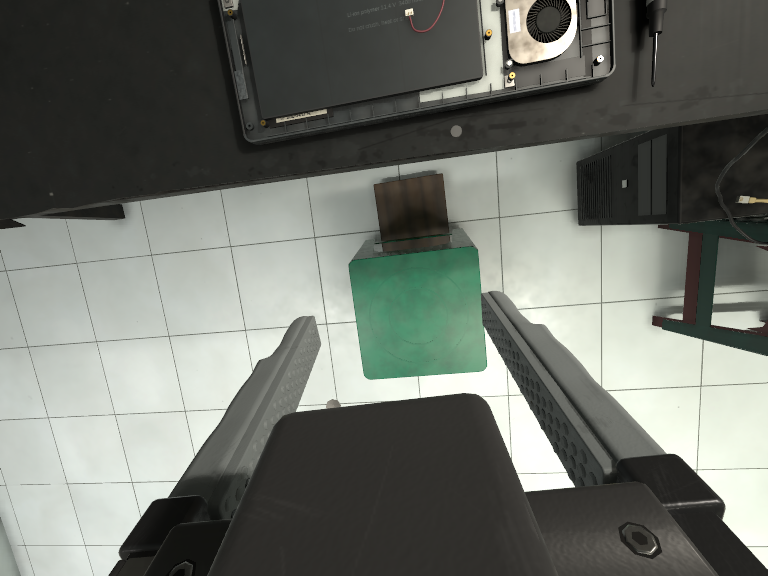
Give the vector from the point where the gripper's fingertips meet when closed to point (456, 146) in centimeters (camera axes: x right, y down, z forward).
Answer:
(6.4, -15.4, 16.4)

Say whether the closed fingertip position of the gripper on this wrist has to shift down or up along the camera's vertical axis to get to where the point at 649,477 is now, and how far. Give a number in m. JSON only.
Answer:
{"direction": "down", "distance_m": 0.020}

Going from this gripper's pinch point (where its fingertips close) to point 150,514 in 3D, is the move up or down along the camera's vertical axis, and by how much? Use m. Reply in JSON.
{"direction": "down", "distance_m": 0.032}

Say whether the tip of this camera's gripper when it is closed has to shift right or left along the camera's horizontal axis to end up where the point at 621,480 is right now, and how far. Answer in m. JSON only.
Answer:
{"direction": "right", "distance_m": 0.040}

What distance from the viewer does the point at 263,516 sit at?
0.04 m

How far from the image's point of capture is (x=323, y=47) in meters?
0.31

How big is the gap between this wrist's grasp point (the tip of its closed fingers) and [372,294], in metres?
0.52

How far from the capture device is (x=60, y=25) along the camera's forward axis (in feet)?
1.15

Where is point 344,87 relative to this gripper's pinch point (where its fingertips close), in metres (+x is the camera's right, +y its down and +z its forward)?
(-0.044, -0.204, 0.150)

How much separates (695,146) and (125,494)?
6.941ft

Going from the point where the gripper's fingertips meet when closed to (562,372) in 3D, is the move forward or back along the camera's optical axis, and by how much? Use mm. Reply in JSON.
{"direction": "back", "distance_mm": 70}

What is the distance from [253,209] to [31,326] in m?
1.02

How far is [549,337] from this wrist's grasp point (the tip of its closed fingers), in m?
0.07

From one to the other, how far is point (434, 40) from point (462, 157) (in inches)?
30.94

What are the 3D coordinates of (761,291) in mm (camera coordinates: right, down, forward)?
(1140, 11, 1024)

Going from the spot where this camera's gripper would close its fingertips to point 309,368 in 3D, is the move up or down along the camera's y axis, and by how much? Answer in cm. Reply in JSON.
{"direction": "down", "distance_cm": 1.9}

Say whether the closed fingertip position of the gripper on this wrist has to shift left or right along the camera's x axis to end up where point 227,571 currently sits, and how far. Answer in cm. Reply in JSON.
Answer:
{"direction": "left", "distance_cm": 2.1}

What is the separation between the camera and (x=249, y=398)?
0.11 m

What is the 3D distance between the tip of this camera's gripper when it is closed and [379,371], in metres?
0.57

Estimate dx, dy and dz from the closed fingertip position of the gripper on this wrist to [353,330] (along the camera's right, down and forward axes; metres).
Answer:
(-0.113, 0.132, 1.007)
